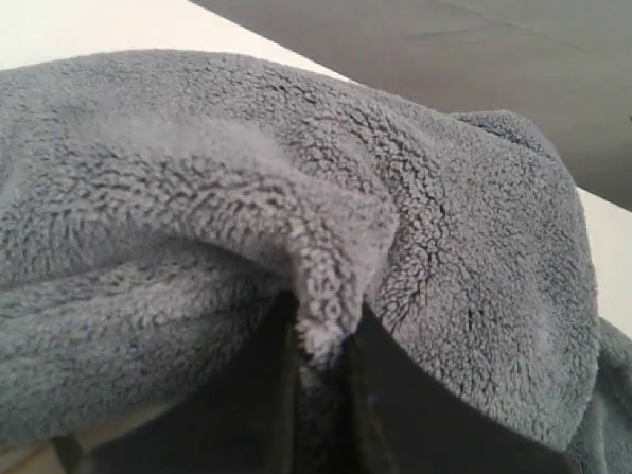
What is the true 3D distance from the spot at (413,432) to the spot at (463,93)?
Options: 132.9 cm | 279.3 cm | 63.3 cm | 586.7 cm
63.3 cm
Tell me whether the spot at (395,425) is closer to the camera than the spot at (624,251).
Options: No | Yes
Yes
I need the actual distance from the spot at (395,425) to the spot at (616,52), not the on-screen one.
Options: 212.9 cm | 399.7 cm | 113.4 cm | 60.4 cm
60.4 cm
